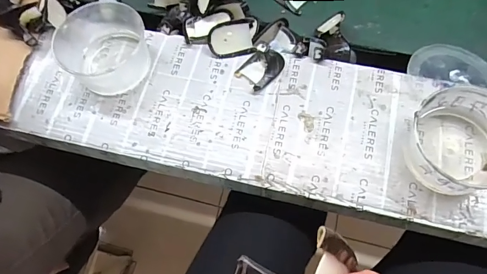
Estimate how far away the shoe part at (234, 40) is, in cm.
52.5
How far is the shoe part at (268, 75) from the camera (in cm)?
49.7
